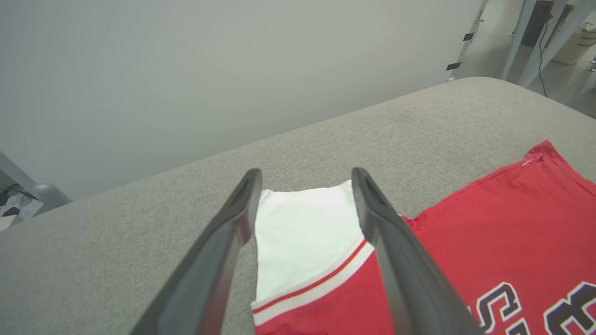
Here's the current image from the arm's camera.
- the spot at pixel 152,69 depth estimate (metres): 0.411
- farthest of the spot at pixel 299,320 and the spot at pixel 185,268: spot at pixel 299,320
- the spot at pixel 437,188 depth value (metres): 0.269
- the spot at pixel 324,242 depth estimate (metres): 0.219
